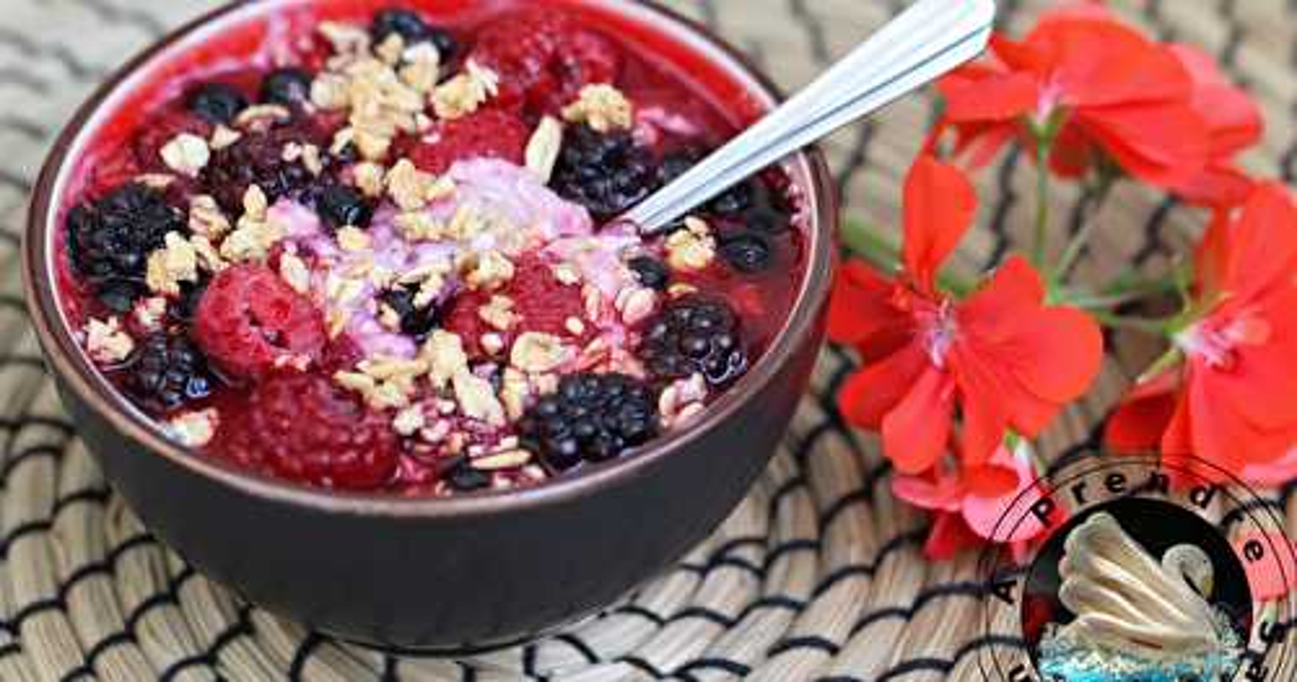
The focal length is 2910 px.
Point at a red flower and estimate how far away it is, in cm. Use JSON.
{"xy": [955, 341], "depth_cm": 44.0}
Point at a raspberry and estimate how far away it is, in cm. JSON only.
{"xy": [309, 434], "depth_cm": 39.0}
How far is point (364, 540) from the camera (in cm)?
38.6
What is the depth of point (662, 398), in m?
0.402
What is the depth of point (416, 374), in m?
0.402
